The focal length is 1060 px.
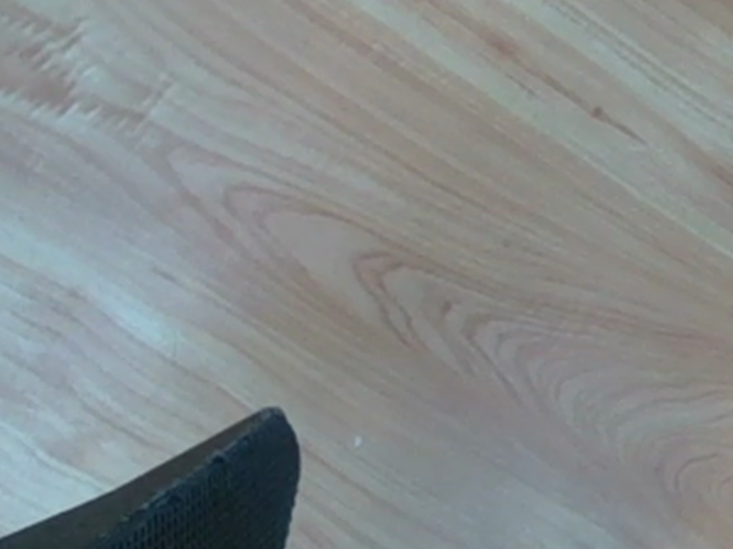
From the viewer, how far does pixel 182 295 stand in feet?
1.09

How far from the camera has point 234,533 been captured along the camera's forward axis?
0.13m

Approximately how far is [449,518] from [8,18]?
7.65 inches

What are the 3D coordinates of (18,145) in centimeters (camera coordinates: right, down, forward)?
(-9.4, -3.6, 32.7)

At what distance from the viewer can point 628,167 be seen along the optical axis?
1.129 ft

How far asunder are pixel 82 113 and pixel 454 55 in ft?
0.36

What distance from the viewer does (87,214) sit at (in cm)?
32.8

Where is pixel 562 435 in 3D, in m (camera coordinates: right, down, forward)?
(0.064, 0.053, 0.342)

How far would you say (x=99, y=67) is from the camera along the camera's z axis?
12.95 inches

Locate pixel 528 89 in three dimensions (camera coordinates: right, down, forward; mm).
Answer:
(53, -60, 341)

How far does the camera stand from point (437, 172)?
338 millimetres

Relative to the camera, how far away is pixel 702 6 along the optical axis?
0.35 metres

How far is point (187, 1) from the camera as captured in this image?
331 millimetres

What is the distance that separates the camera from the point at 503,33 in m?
0.34

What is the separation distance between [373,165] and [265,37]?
4.9 cm

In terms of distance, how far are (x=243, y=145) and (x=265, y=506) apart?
206mm

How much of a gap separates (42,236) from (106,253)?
1.7 cm

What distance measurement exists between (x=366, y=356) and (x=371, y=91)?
82 millimetres
